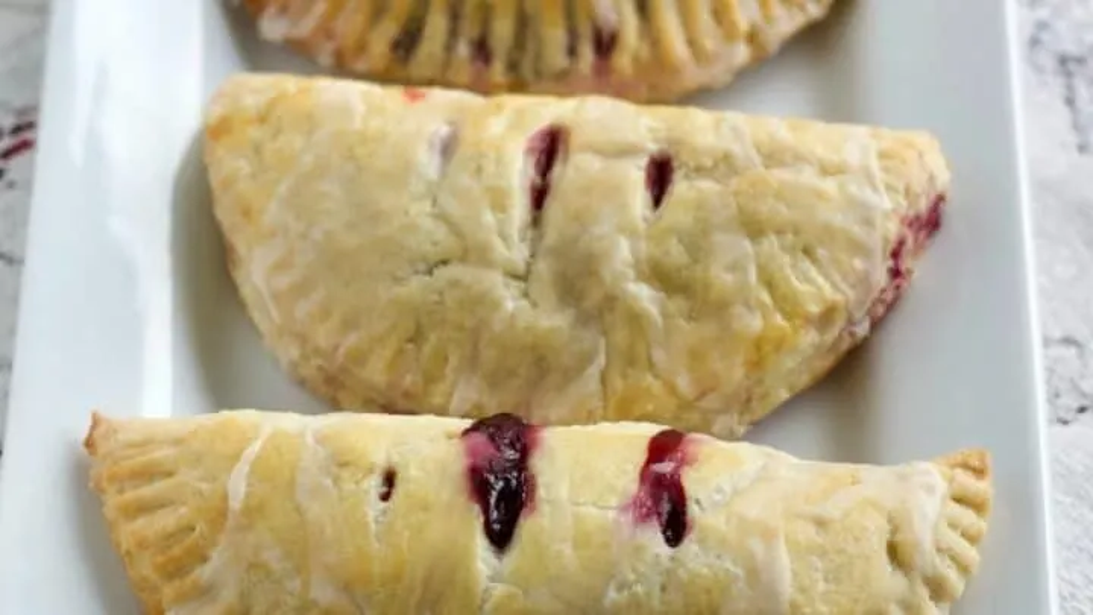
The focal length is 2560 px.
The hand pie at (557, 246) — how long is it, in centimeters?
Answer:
around 12.8 cm
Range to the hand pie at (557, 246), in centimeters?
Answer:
The hand pie at (557, 246) sits about 47.3 cm away.
